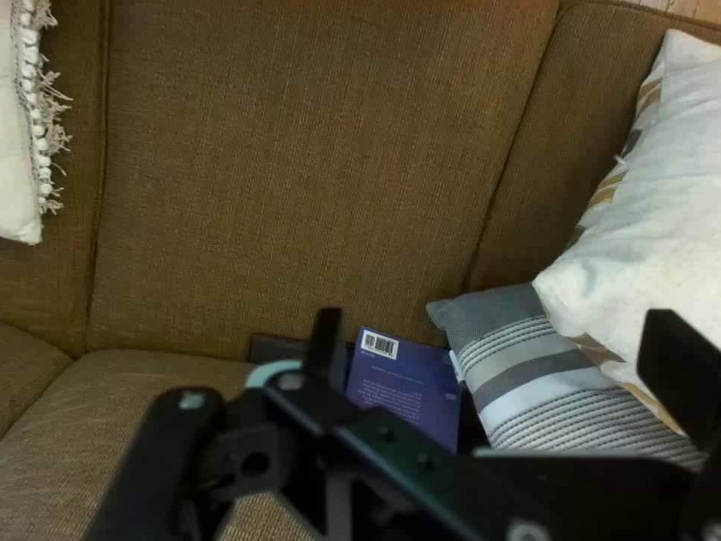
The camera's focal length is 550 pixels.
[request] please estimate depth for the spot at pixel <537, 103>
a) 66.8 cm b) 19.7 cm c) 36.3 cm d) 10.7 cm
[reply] a
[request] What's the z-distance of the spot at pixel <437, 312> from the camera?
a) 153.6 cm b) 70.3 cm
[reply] b
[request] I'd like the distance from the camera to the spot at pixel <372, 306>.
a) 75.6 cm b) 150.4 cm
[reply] a
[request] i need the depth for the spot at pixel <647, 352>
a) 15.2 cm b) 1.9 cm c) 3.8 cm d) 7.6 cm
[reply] a
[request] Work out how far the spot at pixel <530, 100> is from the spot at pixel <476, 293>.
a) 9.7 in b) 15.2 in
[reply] a
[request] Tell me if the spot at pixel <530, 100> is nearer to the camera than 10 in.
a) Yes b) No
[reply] b
